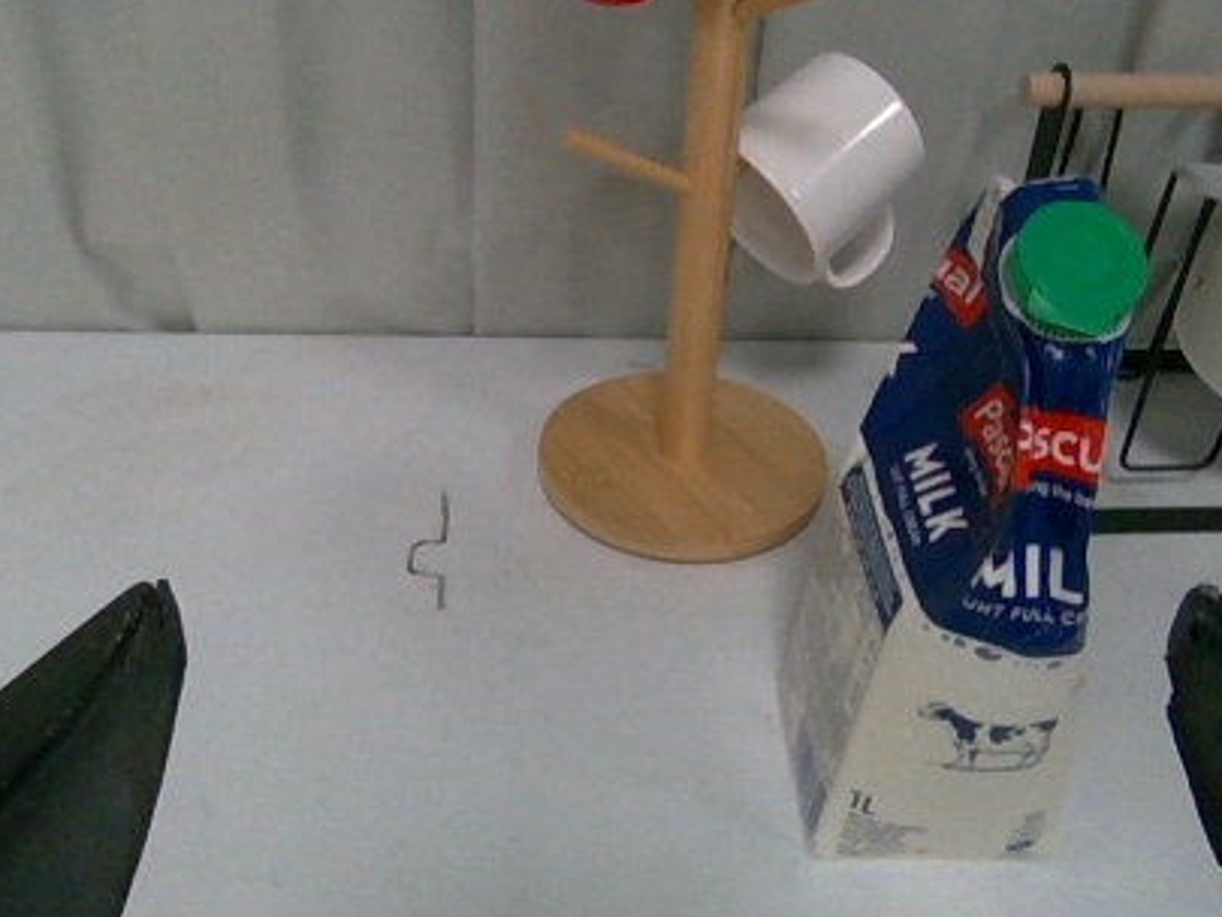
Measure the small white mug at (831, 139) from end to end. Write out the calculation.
True size ≈ 9.0 cm
Opposite edges: (783, 275), (859, 62)
Apparent size = √((859 - 783)² + (275 - 62)²) = 226 px
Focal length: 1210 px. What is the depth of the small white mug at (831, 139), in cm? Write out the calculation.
Distance from the camera = focal length · true size / apparent size = 1210 · 9.0 / 226 = 48.2 cm
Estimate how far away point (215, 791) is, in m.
0.39
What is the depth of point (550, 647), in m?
0.45
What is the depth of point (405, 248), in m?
0.58
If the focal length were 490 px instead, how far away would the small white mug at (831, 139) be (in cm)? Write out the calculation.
Distance from the camera = focal length · true size / apparent size = 490 · 9.0 / 226 = 19.5 cm
